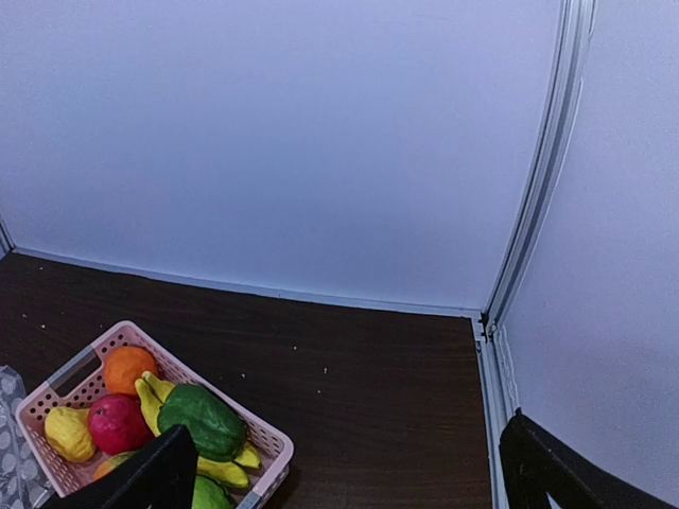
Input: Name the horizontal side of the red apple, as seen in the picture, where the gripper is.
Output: right
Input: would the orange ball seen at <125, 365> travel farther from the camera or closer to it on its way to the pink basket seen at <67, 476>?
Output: closer
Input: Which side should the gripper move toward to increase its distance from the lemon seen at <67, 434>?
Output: right
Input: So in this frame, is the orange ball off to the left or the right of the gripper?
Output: left
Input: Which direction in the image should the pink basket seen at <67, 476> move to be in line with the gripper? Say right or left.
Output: right
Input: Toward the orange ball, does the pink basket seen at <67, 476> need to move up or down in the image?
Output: up
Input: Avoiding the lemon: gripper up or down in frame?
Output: up
